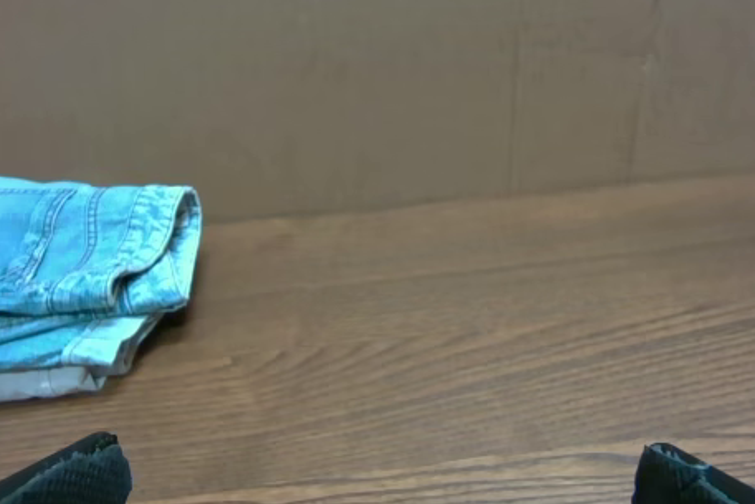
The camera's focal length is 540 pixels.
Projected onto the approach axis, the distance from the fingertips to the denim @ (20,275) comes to 28.1 cm.
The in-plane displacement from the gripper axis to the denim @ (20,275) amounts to 26.8 cm to the left and 10.1 cm down.
